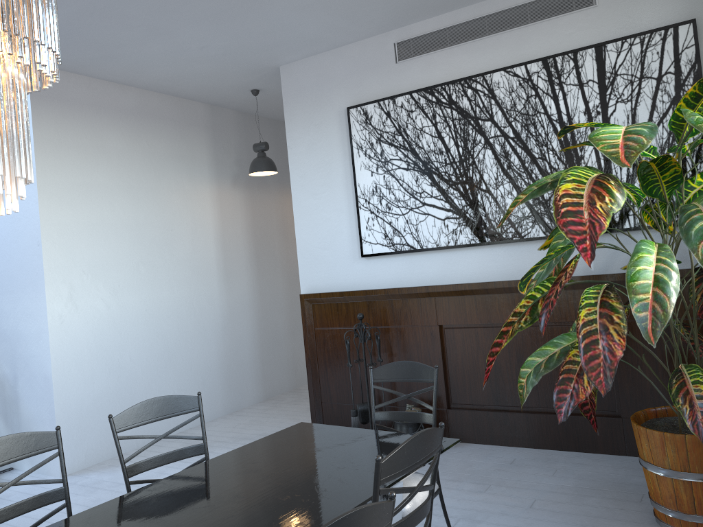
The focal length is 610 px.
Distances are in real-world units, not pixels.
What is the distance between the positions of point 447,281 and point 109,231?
298cm

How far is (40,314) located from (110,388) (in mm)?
881

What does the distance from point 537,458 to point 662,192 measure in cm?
219

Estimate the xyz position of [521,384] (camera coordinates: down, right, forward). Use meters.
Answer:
(0.79, 0.92, 3.29)

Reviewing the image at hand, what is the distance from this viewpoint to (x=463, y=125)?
4.61 metres

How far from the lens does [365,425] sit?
513 centimetres

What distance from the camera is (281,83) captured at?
5562 millimetres

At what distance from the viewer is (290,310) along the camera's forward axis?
7428mm

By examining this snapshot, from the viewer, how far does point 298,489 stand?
6.98ft

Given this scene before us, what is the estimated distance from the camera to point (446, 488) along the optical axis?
12.5 feet

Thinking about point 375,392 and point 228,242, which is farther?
point 228,242

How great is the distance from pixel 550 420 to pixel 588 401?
924mm

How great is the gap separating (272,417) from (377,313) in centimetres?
182

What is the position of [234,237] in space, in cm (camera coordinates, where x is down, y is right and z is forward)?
(-2, -129, 672)

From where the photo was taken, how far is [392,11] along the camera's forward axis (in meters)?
4.57

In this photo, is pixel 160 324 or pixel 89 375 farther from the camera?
pixel 160 324

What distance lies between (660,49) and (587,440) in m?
2.64

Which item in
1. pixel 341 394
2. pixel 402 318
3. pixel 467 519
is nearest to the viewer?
pixel 467 519

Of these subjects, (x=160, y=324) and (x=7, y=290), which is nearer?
(x=7, y=290)

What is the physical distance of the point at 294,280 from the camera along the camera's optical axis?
7547 mm

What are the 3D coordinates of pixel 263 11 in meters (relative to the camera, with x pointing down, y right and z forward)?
(-1.63, -0.63, 4.35)

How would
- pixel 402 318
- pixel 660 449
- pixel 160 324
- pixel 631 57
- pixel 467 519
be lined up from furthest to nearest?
1. pixel 160 324
2. pixel 402 318
3. pixel 631 57
4. pixel 467 519
5. pixel 660 449

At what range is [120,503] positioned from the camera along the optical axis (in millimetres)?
2160
